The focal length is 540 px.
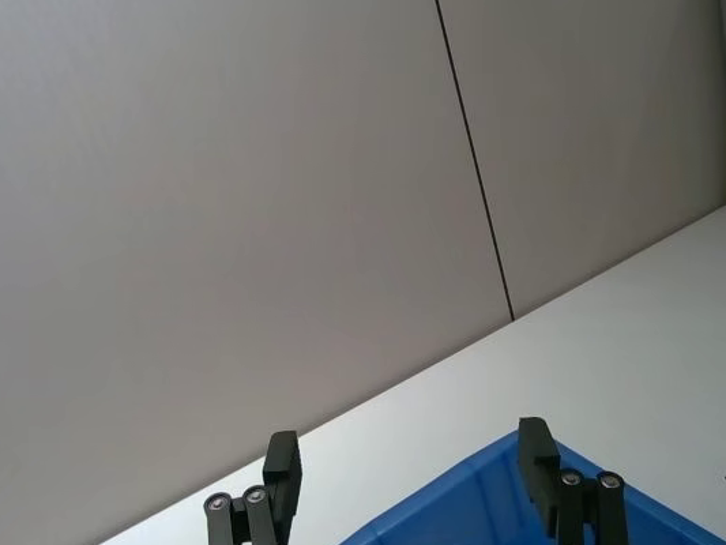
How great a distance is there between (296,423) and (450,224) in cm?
26.9

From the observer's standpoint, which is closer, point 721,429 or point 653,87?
point 721,429

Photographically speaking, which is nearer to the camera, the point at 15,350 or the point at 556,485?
the point at 556,485

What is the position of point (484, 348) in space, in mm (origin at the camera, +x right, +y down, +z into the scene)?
(139, 86, 613)

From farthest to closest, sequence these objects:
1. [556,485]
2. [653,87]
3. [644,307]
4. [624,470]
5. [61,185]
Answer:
[653,87] > [644,307] > [61,185] > [624,470] > [556,485]

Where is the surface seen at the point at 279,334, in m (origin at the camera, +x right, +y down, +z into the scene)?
(-0.081, 0.061, 0.533)

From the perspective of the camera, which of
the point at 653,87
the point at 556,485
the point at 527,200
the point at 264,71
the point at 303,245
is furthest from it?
the point at 653,87

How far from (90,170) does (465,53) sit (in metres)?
0.385

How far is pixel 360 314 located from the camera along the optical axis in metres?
0.567

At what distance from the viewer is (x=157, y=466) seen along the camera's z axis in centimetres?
50.2

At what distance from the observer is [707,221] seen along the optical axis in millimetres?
755

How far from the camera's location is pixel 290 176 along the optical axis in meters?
0.511

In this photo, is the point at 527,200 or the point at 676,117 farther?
the point at 676,117

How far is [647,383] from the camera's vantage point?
0.469 m

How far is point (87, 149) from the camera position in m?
0.437

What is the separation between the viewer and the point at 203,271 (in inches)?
19.36

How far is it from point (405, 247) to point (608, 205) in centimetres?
30.5

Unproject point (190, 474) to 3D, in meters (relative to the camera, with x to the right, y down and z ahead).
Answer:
(-0.164, 0.192, 0.517)

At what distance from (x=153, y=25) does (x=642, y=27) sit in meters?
0.580

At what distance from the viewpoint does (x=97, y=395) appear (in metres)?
0.470

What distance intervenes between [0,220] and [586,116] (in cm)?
62.0

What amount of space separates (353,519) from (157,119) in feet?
1.199

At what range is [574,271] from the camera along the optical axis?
687 mm
